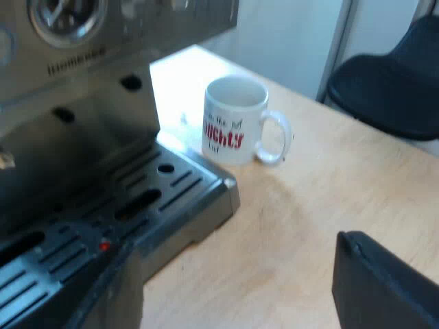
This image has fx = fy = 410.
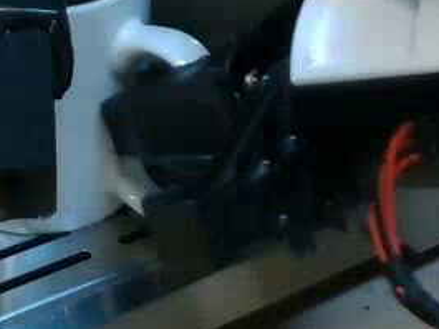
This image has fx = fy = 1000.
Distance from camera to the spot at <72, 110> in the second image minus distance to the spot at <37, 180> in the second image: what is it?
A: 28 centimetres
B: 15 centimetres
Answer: B
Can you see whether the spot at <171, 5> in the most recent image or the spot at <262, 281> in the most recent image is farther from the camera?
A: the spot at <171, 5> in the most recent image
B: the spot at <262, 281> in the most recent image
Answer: A
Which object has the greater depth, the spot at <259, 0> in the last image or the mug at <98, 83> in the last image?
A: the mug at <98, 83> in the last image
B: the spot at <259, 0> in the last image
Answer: B
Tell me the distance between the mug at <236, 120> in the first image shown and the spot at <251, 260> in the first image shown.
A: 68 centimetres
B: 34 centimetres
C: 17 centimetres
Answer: C
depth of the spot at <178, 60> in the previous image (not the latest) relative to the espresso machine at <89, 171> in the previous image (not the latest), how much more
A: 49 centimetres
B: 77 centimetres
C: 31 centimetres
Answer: C
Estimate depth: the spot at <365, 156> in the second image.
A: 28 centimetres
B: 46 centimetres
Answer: A
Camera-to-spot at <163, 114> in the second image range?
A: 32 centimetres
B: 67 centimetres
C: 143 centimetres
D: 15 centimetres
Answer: A
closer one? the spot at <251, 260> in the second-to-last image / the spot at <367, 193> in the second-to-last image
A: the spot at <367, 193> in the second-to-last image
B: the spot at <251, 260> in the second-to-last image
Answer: B
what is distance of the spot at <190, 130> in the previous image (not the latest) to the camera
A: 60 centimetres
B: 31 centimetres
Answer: A
